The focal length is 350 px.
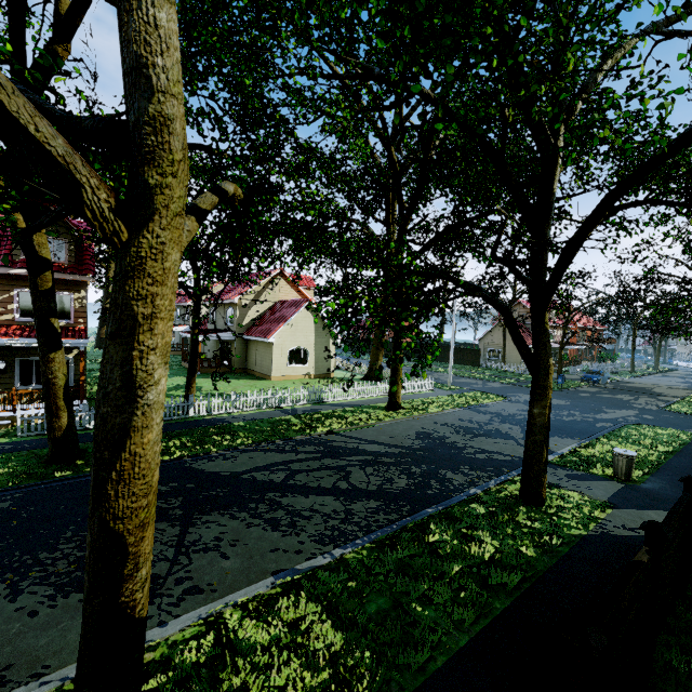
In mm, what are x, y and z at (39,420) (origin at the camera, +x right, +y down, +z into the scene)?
(-11552, 2791, 13039)

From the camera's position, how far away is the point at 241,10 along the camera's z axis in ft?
30.6

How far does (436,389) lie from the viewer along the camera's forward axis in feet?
91.4

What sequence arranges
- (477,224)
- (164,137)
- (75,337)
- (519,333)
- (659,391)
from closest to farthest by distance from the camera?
1. (164,137)
2. (519,333)
3. (75,337)
4. (477,224)
5. (659,391)

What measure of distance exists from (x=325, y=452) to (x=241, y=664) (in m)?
8.47

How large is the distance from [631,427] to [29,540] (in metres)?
25.7

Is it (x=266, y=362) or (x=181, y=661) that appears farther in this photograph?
(x=266, y=362)

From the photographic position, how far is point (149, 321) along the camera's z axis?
2896mm

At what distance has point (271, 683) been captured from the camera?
181 inches

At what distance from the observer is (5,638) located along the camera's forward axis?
5.14 meters

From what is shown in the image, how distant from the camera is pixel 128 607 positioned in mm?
3105

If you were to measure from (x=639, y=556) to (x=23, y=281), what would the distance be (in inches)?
845

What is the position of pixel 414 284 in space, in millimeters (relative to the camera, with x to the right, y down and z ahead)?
(1831, -1629, 9227)

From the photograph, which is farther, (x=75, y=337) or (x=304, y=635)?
(x=75, y=337)

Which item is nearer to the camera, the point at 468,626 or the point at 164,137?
the point at 164,137

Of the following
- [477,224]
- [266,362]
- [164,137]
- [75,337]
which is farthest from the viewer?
[266,362]

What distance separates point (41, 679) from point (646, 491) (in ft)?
49.4

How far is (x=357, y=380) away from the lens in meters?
29.7

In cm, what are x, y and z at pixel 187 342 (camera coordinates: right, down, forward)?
(-1963, -47, 4288)

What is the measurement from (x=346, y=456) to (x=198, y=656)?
8307 millimetres

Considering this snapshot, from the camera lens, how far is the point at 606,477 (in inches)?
476

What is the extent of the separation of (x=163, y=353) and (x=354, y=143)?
22260 mm

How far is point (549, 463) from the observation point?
13.4m
